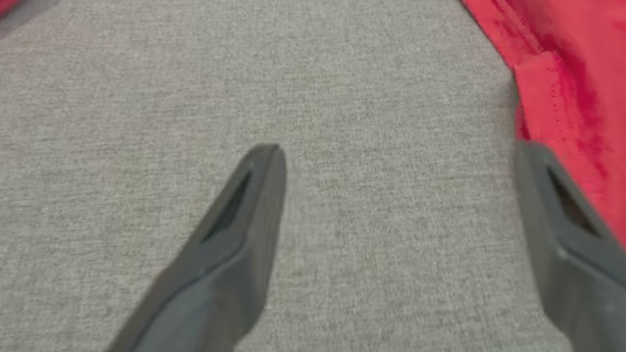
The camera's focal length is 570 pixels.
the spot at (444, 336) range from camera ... 0.159 metres
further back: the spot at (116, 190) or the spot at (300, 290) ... the spot at (116, 190)
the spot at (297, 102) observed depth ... 0.223 metres
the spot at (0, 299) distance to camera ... 0.175 metres
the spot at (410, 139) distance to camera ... 0.207 metres
